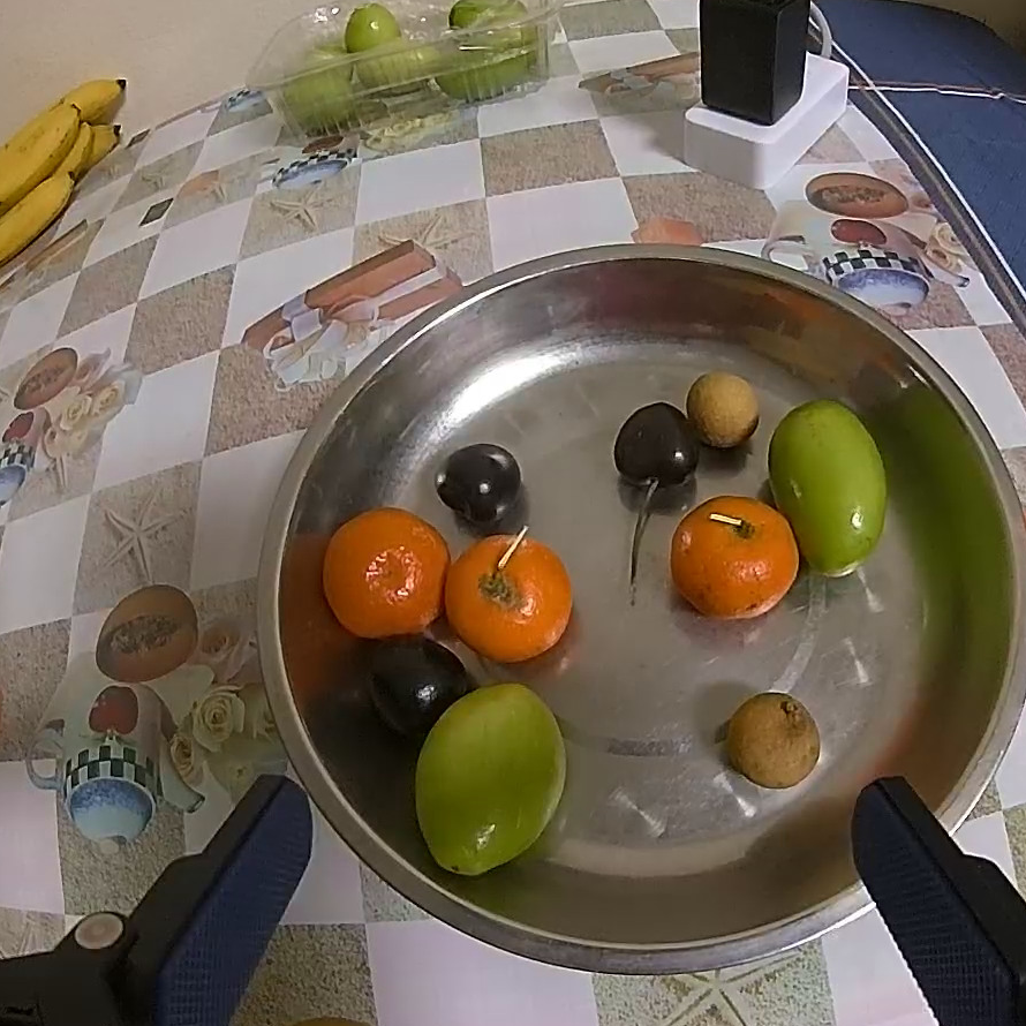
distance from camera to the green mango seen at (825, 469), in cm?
19.4 cm or so.
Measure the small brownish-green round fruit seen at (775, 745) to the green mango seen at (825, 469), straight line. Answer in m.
Best guess: 0.080 m.
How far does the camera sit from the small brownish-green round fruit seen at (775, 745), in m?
Around 0.181 m.
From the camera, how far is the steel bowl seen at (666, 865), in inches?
That's 7.4 in.
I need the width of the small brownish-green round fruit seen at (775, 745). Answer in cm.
roughly 2.6 cm
